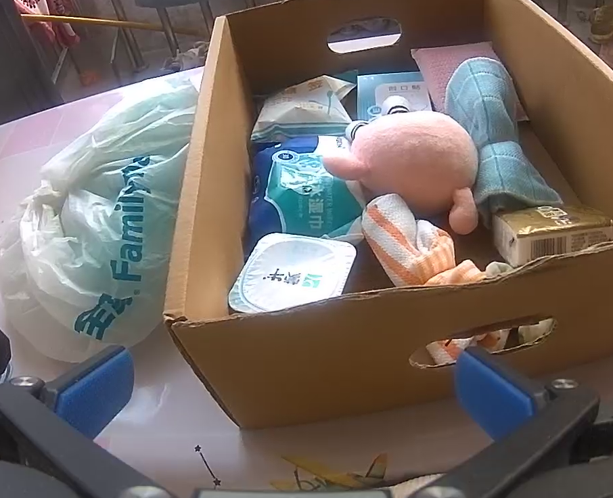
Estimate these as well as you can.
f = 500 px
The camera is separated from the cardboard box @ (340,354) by 10 inches.
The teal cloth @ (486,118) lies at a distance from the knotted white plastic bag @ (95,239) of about 13 inches.
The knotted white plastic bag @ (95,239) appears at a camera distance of 15 inches.
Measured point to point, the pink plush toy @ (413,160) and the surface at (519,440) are 12 inches apart.
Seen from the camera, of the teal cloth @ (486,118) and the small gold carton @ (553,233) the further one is the teal cloth.
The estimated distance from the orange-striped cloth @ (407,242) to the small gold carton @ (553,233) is 4 inches.
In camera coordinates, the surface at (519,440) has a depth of 3 inches.
